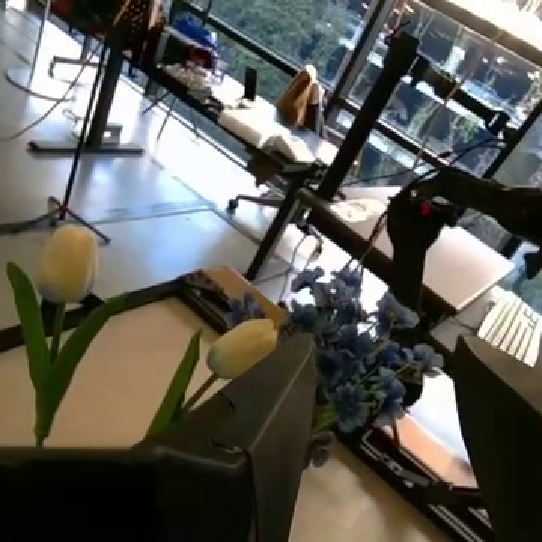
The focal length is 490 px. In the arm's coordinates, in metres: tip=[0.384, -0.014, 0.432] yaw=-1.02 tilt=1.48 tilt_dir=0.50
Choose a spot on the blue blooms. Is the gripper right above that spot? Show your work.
Blue blooms: pixel (354, 339)
Where the gripper would land: below the picture
Gap right in the picture ~ 0.086 m
Gap up in the picture ~ 0.250 m
Picture right, in the arm's axes = (cos(yaw), sin(yaw)) = (cos(-1.02), sin(-1.02)) = (0.523, -0.852)
Picture up, in the arm's axes = (-sin(yaw), cos(yaw)) = (0.852, 0.523)
Move = gap right * picture right + gap up * picture up = 0.086 * (0.523, -0.852) + 0.250 * (0.852, 0.523) = (0.258, 0.057) m
Target = tip + move = (0.384, -0.014) + (0.258, 0.057) = (0.642, 0.043) m
Distance to move = sqrt(0.258**2 + 0.057**2) = 0.264 m
Lined up (within 0.02 m)? 0.264 >= 0.02, so no
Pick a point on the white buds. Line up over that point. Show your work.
White buds: pixel (70, 262)
Where the gripper would land: below the picture
Gap right in the picture ~ -0.116 m
Gap up in the picture ~ 0.164 m
Picture right, in the arm's axes = (cos(yaw), sin(yaw)) = (cos(-1.02), sin(-1.02)) = (0.523, -0.852)
Picture up, in the arm's axes = (-sin(yaw), cos(yaw)) = (0.852, 0.523)
Move = gap right * picture right + gap up * picture up = -0.116 * (0.523, -0.852) + 0.164 * (0.852, 0.523) = (0.079, 0.185) m
Target = tip + move = (0.384, -0.014) + (0.079, 0.185) = (0.463, 0.171) m
Distance to move = sqrt(0.079**2 + 0.185**2) = 0.201 m
Lined up before the move (within 0.02 m)? 0.201 >= 0.02, so no
